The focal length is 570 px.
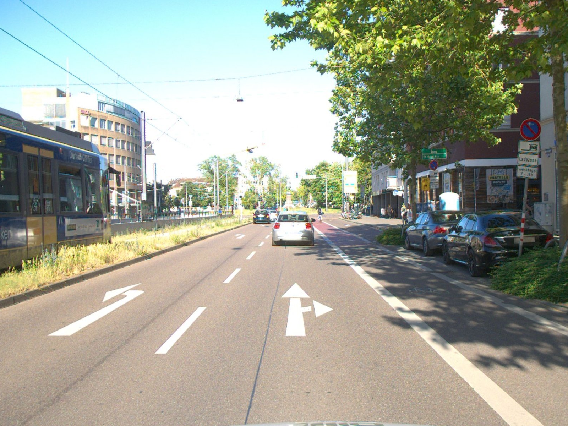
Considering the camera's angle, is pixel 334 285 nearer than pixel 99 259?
Yes

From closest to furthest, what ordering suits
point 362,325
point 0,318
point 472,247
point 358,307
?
point 362,325 < point 0,318 < point 358,307 < point 472,247

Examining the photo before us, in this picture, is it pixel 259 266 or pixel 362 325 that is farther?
pixel 259 266

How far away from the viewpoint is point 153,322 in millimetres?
7697

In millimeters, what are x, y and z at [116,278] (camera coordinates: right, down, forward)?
(-3600, 1340, 12503)

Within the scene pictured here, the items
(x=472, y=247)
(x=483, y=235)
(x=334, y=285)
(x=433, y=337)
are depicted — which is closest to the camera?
(x=433, y=337)

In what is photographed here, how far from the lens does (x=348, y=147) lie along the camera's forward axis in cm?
2587

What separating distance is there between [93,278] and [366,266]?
7.09 meters

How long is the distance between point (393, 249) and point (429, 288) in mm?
10423

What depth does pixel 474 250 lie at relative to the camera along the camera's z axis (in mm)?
13137

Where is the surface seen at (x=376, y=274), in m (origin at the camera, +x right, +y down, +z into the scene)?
(2.21, 1.39, 13.59)

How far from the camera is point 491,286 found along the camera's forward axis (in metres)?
11.5

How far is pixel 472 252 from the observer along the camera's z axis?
13.4 metres

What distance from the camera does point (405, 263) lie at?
54.1 feet

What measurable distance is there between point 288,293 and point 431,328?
11.4ft

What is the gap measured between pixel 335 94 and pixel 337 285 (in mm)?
17508

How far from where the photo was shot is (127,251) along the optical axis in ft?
54.5

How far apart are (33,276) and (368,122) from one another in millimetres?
16771

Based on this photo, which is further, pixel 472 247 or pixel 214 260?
pixel 214 260

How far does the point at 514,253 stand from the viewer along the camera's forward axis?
12.1 meters

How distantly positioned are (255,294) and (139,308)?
222cm

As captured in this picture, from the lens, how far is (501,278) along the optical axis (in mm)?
11229

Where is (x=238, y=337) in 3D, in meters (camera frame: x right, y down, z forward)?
(-0.54, 1.42, 6.89)
